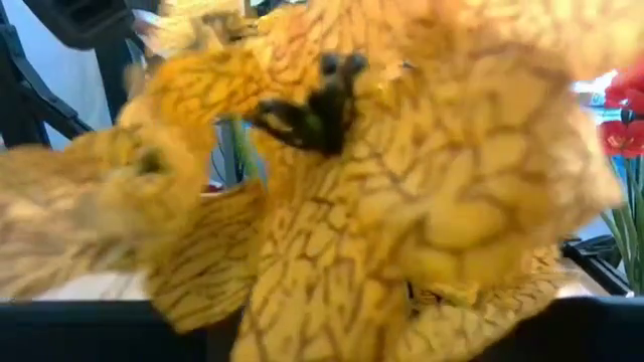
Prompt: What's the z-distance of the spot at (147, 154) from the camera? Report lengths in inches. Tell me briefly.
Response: About 2.5 inches from the camera.

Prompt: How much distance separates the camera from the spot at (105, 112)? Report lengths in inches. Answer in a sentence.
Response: That's 122.0 inches.

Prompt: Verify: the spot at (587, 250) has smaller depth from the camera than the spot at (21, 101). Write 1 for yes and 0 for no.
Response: 0

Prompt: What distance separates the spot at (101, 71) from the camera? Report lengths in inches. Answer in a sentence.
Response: It's roughly 119.3 inches from the lens.

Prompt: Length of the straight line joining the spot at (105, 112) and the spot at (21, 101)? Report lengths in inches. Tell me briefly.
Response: Around 128.8 inches.

